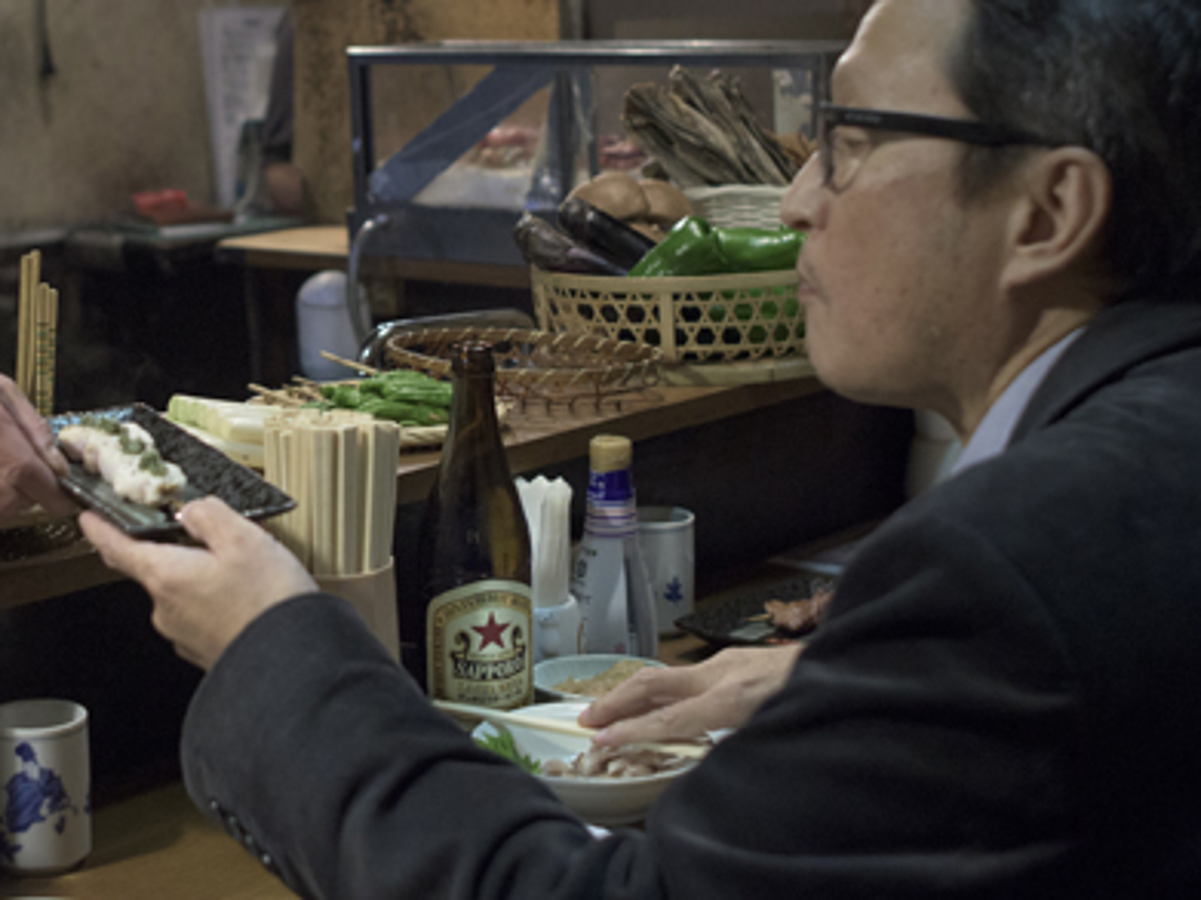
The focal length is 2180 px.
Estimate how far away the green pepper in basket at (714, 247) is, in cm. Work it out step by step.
Opposite edges: (633, 265), (795, 264)
Physical size ~ 20.1 cm
Apparent size = sqrt((795 - 633)**2 + (265 - 264)**2) = 162 px
Depth = focal length * physical size / apparent size = 2180 * 20.1 / 162 = 270.5 cm
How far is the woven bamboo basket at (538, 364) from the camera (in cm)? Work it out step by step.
Opposite edges: (383, 357), (660, 376)
Physical size ~ 33.0 cm
Apparent size = sqrt((660 - 383)**2 + (376 - 357)**2) = 278 px
Depth = focal length * physical size / apparent size = 2180 * 33.0 / 278 = 258.8 cm
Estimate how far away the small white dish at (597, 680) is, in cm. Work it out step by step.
Opposite edges: (534, 672), (660, 662)
Physical size ~ 12.7 cm
Apparent size = sqrt((660 - 534)**2 + (672 - 662)**2) = 126 px
Depth = focal length * physical size / apparent size = 2180 * 12.7 / 126 = 219.7 cm
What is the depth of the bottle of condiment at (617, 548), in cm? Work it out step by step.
Opposite edges: (595, 437), (622, 654)
Physical size ~ 23.5 cm
Apparent size = sqrt((622 - 595)**2 + (654 - 437)**2) = 219 px
Depth = focal length * physical size / apparent size = 2180 * 23.5 / 219 = 233.9 cm
